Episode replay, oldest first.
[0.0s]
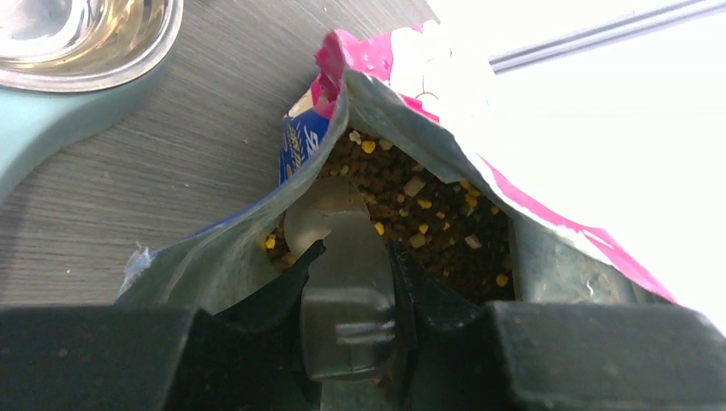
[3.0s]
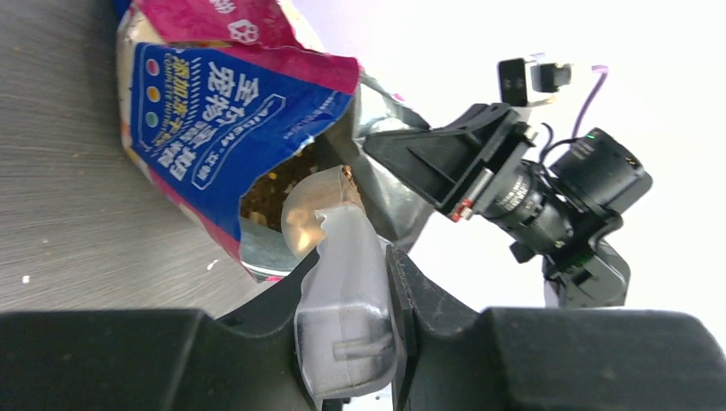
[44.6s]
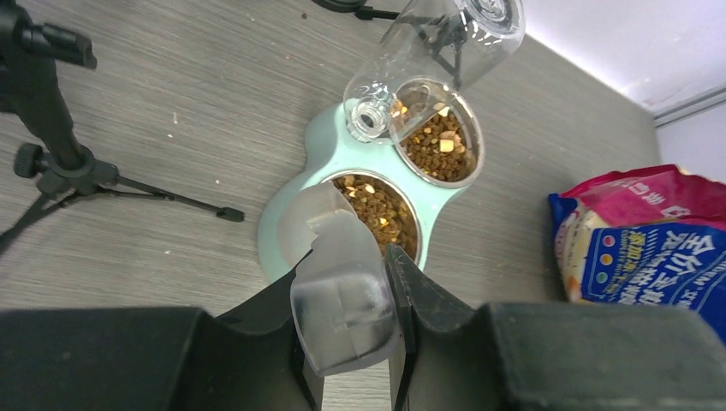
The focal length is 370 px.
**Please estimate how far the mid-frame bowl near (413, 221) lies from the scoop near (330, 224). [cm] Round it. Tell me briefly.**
I get 23 cm.

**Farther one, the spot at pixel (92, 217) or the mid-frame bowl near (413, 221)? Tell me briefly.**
It's the mid-frame bowl near (413, 221).

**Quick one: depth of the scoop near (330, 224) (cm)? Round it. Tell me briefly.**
I'd estimate 13 cm.

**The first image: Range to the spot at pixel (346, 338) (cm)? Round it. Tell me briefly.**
It's roughly 9 cm from the lens.

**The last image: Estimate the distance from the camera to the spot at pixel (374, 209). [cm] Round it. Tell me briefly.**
Approximately 35 cm.

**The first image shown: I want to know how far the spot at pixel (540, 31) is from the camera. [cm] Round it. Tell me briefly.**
It's 68 cm away.

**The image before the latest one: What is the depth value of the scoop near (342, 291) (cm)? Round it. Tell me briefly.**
About 9 cm from the camera.

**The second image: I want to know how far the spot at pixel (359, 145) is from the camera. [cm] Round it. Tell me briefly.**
It's 30 cm away.

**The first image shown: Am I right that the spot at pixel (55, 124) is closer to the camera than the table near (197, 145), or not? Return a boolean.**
true

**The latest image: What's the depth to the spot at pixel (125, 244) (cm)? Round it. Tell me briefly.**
The depth is 29 cm.

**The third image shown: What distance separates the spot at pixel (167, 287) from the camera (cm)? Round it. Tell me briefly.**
Depth: 29 cm.

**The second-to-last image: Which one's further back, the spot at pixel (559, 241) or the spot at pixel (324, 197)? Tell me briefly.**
The spot at pixel (559, 241), I'd say.

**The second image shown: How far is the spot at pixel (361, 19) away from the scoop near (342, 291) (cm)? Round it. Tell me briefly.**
It comes to 81 cm.

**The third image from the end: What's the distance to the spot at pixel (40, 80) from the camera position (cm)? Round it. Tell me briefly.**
Roughly 14 cm from the viewpoint.

